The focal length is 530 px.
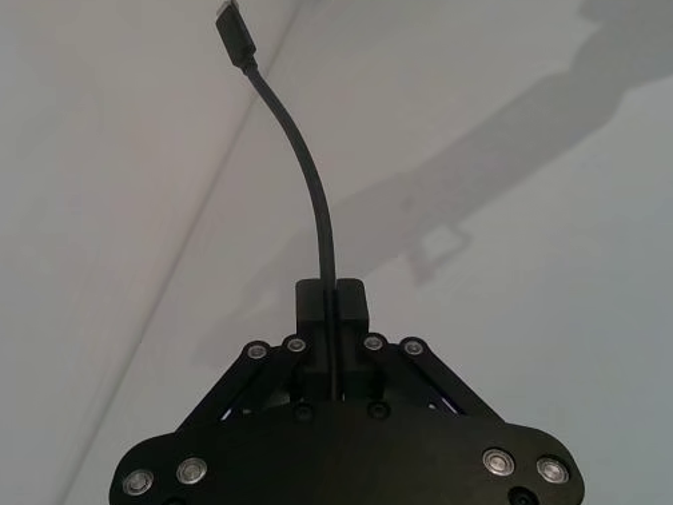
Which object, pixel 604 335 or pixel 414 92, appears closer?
pixel 604 335

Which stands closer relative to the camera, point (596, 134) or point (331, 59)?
point (596, 134)

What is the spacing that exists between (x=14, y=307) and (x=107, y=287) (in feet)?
0.30

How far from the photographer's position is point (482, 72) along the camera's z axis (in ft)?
1.51

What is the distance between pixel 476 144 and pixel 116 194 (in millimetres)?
372

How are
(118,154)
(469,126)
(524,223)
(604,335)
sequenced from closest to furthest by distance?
(604,335) < (524,223) < (469,126) < (118,154)

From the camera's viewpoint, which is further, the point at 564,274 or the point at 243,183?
the point at 243,183

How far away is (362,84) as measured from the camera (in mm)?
555

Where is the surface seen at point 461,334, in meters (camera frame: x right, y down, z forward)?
(0.069, 0.045, 0.296)

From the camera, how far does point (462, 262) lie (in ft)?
1.07

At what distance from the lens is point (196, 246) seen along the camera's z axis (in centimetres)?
55.9

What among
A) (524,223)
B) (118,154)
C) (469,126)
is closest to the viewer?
(524,223)

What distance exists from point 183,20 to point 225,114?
0.431 ft

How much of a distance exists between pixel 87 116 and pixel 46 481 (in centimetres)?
35.4

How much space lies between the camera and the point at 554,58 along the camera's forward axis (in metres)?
0.42

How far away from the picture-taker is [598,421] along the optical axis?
23.7cm

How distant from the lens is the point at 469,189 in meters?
0.36

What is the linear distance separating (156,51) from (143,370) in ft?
1.28

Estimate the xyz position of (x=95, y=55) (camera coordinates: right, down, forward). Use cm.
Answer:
(-26.5, -21.7, 55.6)

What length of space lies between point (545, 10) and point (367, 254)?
11.83 inches

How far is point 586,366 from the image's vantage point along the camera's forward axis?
0.835ft

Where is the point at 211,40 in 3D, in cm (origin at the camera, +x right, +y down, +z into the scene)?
(-17.2, -29.2, 70.8)

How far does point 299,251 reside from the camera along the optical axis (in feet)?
1.43
